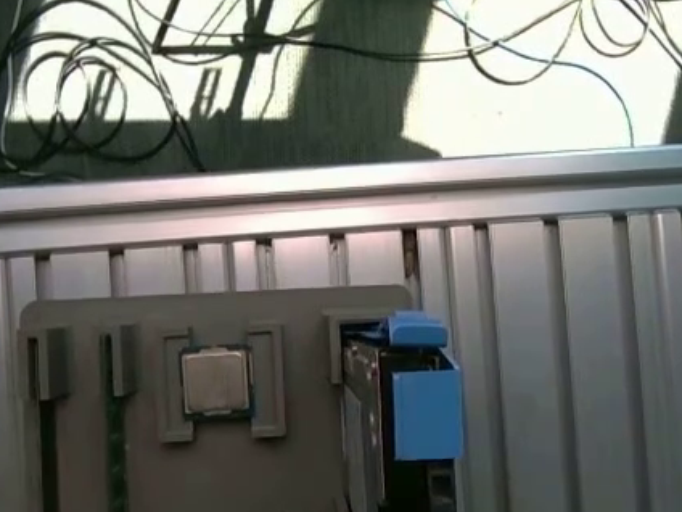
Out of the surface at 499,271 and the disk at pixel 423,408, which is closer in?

It looks like the disk at pixel 423,408 is nearer.

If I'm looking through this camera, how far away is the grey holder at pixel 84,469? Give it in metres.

The camera is 0.321 m from the grey holder at pixel 84,469.

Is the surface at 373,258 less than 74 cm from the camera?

yes

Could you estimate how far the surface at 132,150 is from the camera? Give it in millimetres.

It's about 1203 mm away.

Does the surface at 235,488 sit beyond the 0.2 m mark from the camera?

yes

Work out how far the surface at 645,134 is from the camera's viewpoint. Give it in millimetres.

The camera is 1259 mm from the surface at 645,134.

